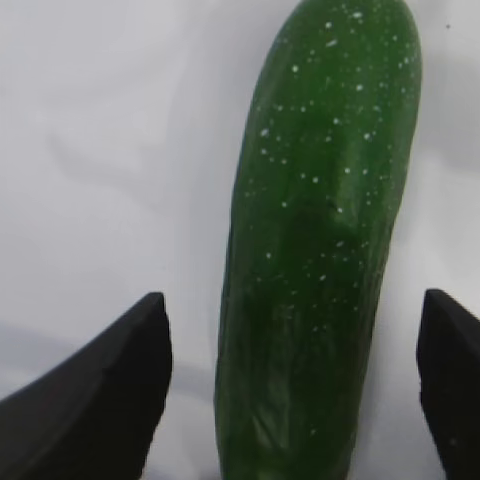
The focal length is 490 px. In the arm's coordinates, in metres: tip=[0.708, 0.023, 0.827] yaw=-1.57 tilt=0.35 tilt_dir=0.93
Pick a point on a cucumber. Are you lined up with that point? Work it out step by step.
Cucumber: pixel (319, 250)
Where the gripper would land: (293, 321)
Offset right in the image ~ 0.006 m
Offset up in the image ~ 0.018 m
Image right, in the arm's axes = (cos(yaw), sin(yaw)) = (cos(-1.57), sin(-1.57)) = (0.001, -1.000)
Image up, in the arm's axes = (-sin(yaw), cos(yaw)) = (1.000, 0.001)
Move = offset right * image right + offset up * image up = 0.006 * (0.001, -1.000) + 0.018 * (1.000, 0.001) = (0.018, -0.006) m
New position = tip + move = (0.708, 0.023) + (0.018, -0.006) = (0.726, 0.017) m
Distance to move = sqrt(0.018**2 + (-0.006)**2) = 0.019 m
Lined up (within 0.02 m)? 0.019 < 0.02, so yes
